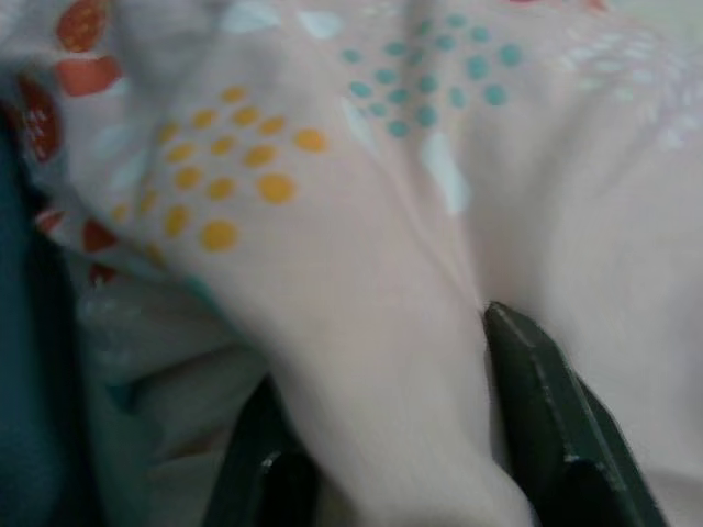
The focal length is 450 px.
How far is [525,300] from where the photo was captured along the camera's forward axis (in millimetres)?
95

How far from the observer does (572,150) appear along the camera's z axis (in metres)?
0.104

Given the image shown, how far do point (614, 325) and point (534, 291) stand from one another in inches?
0.75

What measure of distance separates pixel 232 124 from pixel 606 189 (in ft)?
0.273

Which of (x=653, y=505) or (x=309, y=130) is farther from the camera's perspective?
(x=309, y=130)

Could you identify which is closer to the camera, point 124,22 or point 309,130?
point 309,130

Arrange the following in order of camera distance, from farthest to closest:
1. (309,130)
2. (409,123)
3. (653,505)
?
1. (409,123)
2. (309,130)
3. (653,505)

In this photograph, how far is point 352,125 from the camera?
0.291 ft

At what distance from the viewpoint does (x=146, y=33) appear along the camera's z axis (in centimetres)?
11.2

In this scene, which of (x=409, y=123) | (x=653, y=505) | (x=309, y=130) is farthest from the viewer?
(x=409, y=123)

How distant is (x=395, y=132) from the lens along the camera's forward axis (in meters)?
0.104

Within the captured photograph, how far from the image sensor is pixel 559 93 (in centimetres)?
11.0

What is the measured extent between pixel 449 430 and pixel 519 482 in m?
0.018

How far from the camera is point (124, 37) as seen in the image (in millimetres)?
118

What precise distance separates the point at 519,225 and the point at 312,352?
59 millimetres

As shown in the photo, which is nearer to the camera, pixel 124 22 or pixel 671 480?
pixel 671 480

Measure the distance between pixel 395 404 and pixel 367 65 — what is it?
0.087 m

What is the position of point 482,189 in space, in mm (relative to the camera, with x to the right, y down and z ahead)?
(29, -17, 102)

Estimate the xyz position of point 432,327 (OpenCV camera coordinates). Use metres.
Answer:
(0.012, 0.010, 0.073)

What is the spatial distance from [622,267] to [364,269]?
6.5 cm

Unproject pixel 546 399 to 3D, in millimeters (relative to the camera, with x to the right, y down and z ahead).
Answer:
(30, 21, 70)

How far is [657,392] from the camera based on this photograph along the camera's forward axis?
9.3 cm

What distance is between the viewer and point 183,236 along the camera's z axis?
0.070 metres
